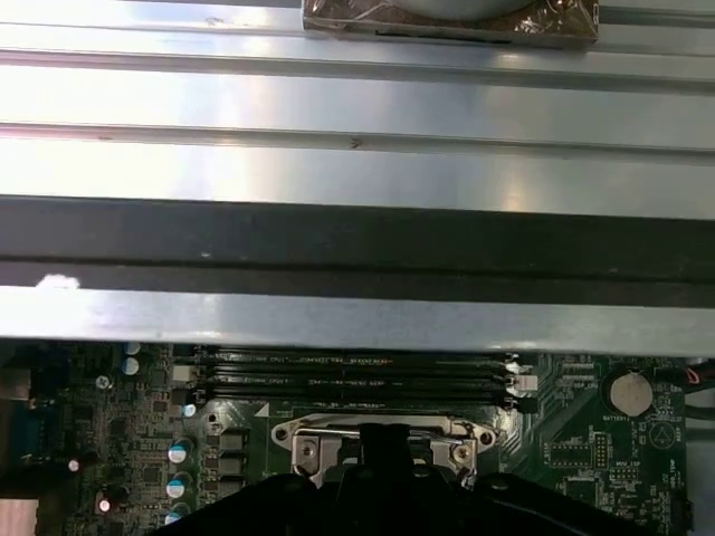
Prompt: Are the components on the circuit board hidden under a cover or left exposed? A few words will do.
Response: Left exposed

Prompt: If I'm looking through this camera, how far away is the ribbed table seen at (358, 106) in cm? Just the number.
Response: 23.8

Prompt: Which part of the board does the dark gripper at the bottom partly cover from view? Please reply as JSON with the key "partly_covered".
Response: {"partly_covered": "metal-framed socket"}

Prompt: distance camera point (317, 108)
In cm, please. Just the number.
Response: 23.8

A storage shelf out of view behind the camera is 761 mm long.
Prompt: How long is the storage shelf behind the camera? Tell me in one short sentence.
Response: The storage shelf is 761 mm long.

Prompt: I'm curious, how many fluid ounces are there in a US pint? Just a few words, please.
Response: 16 US fluid ounces

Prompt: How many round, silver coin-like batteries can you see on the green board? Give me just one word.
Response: One

